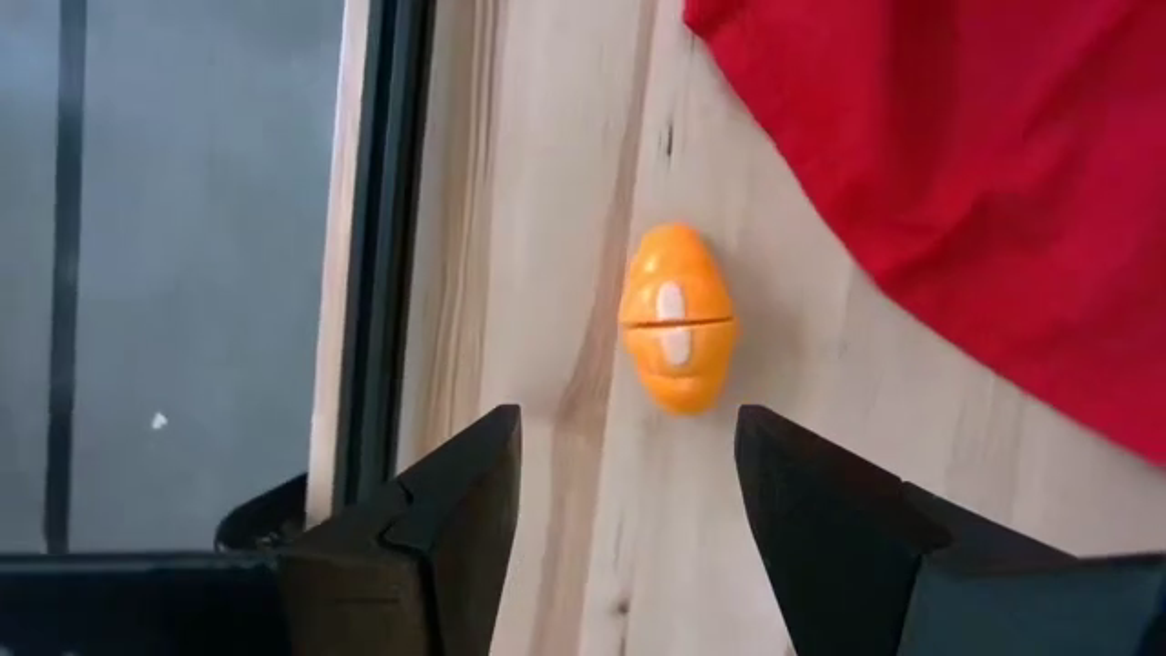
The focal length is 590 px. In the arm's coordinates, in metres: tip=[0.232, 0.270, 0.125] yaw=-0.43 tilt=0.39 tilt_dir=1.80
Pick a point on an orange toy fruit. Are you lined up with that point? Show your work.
Orange toy fruit: at (675, 341)
Spot straight below the gripper: (687, 374)
Error right in the picture ~ -0.004 m
Error up in the picture ~ 0.013 m
Picture right, in the arm's axes = (cos(yaw), sin(yaw)) = (cos(-0.43), sin(-0.43)) = (0.909, -0.417)
Picture up, in the arm's axes = (-sin(yaw), cos(yaw)) = (0.417, 0.909)
Move = error right * picture right + error up * picture up = -0.004 * (0.909, -0.417) + 0.013 * (0.417, 0.909) = (0.002, 0.013) m
Target = tip + move = (0.232, 0.270) + (0.002, 0.013) = (0.234, 0.283) m
Length of the move = sqrt(0.002**2 + 0.013**2) = 0.013 m
Lined up (within 0.02 m)? 0.013 < 0.02, so yes
